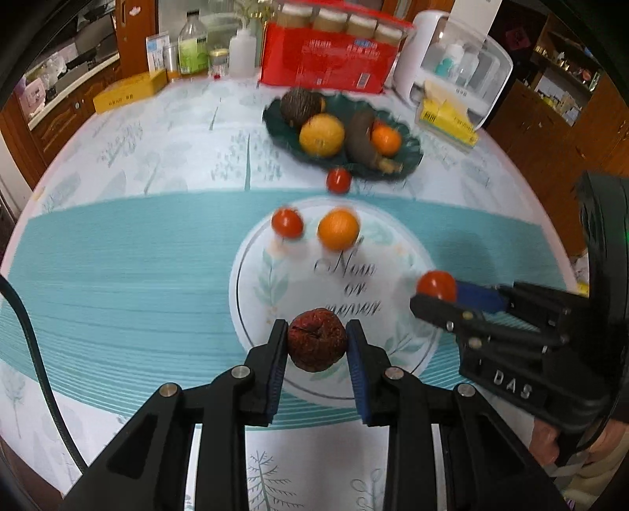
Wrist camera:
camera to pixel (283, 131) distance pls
I'd say 0.28 meters.
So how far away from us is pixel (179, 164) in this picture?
Roughly 0.25 meters.
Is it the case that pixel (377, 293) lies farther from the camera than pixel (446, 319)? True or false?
True.
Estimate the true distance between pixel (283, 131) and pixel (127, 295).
I get 0.27 meters.
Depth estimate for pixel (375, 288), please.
Roughly 0.21 meters from the viewpoint.
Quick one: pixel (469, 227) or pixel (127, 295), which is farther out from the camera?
Pixel (469, 227), it's more distant.
